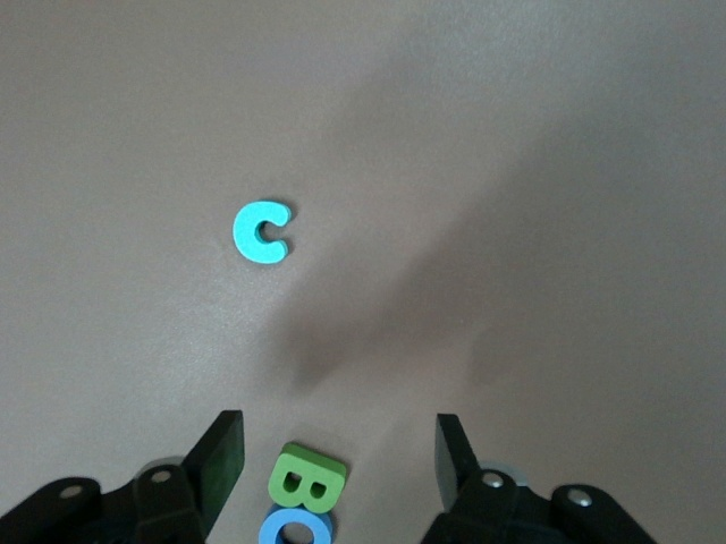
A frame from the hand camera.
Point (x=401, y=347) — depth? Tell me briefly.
Roughly 187 millimeters from the viewpoint.
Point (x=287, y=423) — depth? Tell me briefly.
Roughly 194 millimeters from the viewpoint.
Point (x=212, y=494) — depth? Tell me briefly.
Roughly 126 millimeters from the viewpoint.
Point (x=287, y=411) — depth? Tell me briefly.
Roughly 193 millimeters from the viewpoint.
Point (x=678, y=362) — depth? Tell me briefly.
Roughly 185 millimeters from the viewpoint.
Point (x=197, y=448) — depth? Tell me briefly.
Roughly 126 millimeters from the viewpoint.
